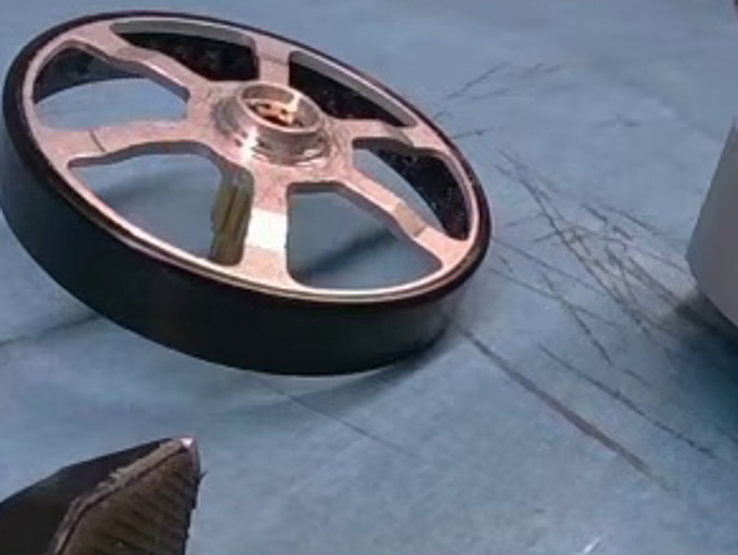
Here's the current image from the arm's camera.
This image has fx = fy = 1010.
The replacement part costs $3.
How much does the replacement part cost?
The replacement part costs $3.

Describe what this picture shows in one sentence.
A wheel-like metal part with spokes, a raised hub and a black rim sits tilted on a scuffed blue surface, with a dark ridged gripper tip at the lower left and part of a grey object at the right edge.

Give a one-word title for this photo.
Wheel

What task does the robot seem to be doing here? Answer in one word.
Grasping

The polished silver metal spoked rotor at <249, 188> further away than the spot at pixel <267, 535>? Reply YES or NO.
YES

